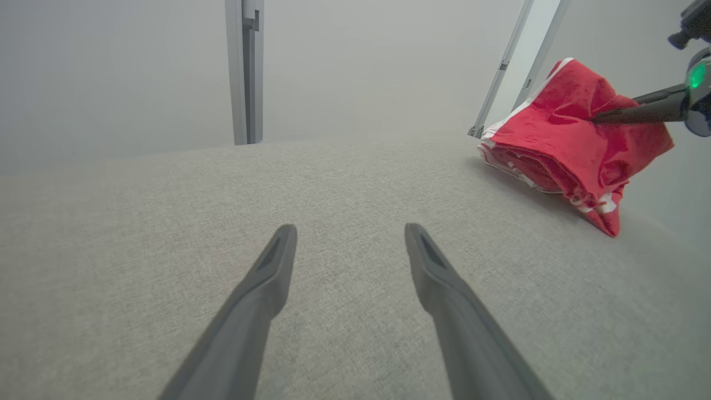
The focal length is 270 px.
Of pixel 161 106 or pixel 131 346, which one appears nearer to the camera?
pixel 131 346

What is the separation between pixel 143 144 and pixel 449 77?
0.890 metres

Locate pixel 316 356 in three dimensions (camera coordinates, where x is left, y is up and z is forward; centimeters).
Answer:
(1.7, -6.6, 12.4)

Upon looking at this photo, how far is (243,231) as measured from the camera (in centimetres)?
18.2

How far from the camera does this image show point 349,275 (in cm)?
16.6

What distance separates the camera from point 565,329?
0.538 ft

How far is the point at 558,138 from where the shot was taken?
291mm

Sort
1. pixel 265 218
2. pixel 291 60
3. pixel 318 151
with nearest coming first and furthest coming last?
pixel 265 218 → pixel 318 151 → pixel 291 60

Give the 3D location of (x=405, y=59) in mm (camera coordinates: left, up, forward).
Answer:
(-145, 433, 762)

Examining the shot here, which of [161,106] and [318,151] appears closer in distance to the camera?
[318,151]

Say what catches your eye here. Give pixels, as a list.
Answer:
- green lamp (696,75)

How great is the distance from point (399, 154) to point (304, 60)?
0.388 m

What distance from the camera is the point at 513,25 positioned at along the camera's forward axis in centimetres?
96.7

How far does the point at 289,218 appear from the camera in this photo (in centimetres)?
20.1

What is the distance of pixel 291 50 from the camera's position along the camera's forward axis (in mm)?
573

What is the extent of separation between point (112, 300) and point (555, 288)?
0.880 ft

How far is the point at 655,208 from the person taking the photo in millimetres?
728

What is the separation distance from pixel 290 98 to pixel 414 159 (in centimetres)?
40.2
